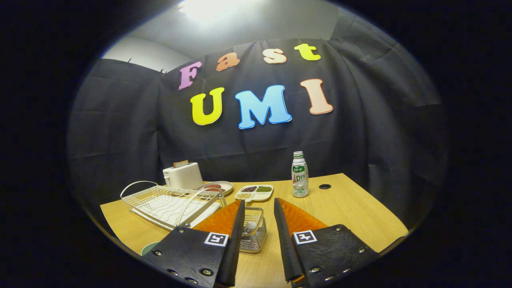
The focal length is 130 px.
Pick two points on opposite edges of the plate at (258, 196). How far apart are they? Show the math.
True size ≈ 16.1 cm
Edge pixels: (234, 195), (273, 191)
Size in pixels = √((273 - 234)² + (195 - 191)²) = 39 px
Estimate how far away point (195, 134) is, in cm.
85.6
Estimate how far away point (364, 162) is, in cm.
60.5
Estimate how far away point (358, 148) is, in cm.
63.3
